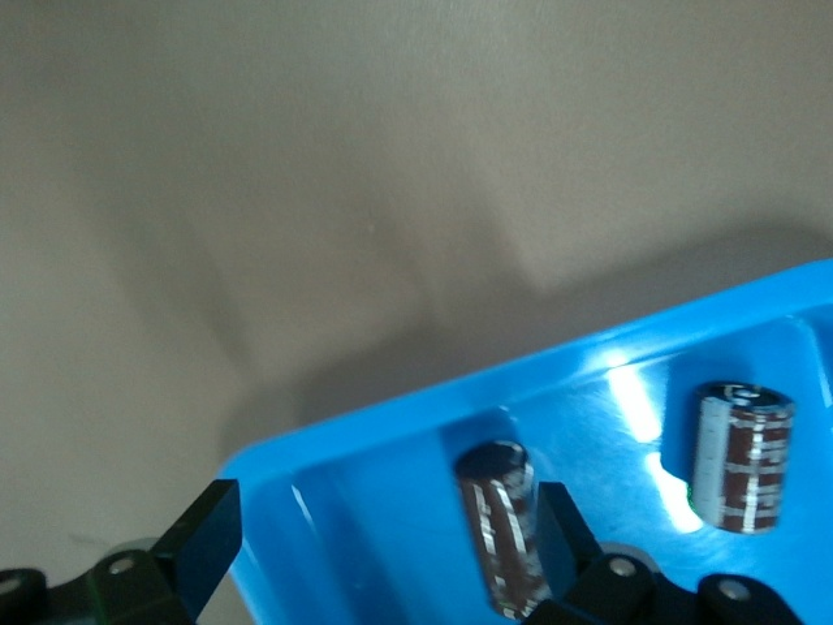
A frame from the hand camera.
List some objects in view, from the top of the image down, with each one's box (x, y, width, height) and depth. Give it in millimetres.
- blue plastic tray: [223, 262, 610, 363]; 221 mm
- brown cylindrical battery: [690, 383, 104, 151]; 166 mm
- brown cylindrical battery: [454, 441, 95, 177]; 177 mm

